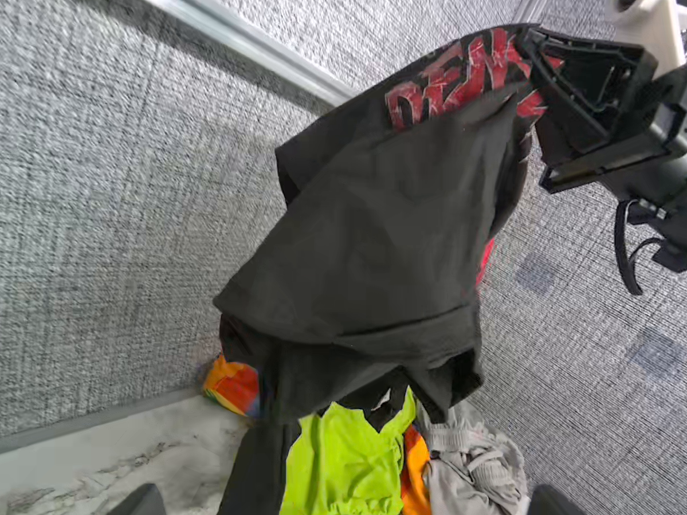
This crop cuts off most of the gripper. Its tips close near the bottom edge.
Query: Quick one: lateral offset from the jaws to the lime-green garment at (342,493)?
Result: right: 6 millimetres
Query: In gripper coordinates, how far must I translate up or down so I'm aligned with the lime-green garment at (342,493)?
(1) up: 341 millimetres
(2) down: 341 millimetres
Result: 2
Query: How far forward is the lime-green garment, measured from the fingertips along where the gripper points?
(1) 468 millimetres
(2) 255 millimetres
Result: 2
